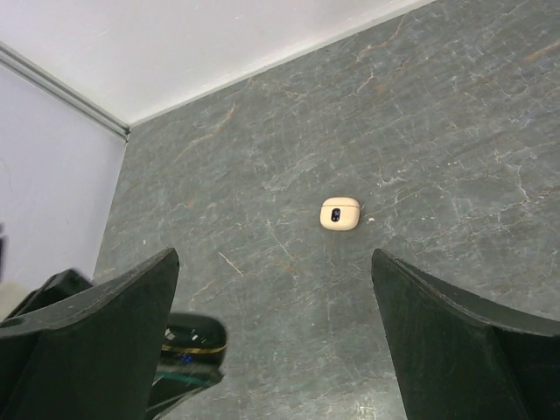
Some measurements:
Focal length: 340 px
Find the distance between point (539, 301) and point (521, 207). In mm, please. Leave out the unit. 99
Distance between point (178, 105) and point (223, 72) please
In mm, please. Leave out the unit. 142
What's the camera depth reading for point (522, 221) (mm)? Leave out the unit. 361
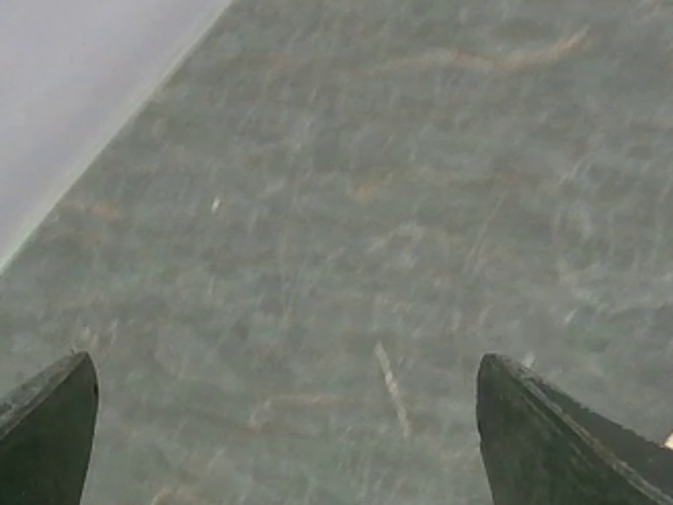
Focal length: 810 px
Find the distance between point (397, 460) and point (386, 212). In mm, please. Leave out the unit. 193
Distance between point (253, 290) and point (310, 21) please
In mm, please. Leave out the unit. 290
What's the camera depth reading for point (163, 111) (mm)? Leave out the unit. 751
